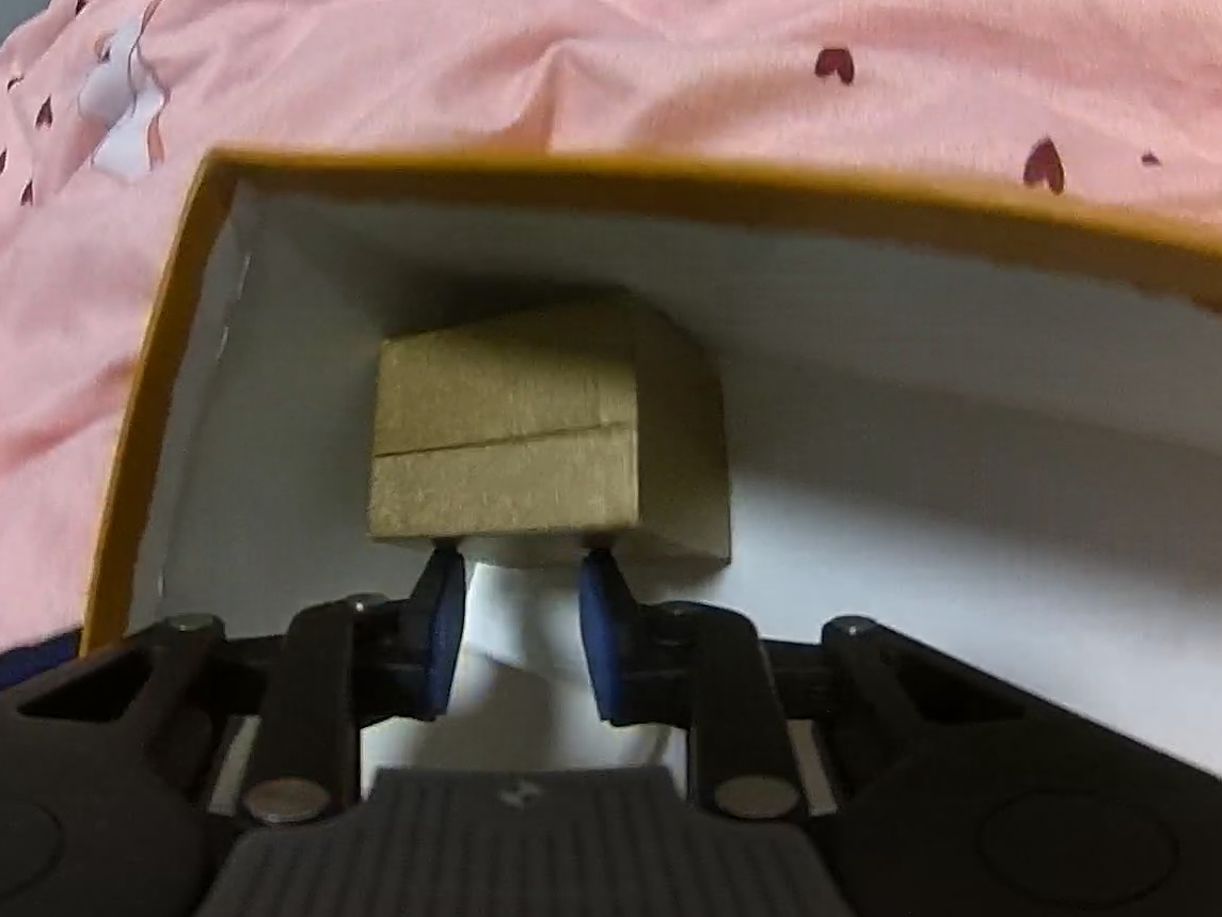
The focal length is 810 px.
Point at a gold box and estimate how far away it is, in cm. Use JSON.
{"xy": [527, 437], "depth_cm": 15.2}
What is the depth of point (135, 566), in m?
0.13
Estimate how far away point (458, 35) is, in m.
0.24
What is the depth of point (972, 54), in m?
0.17
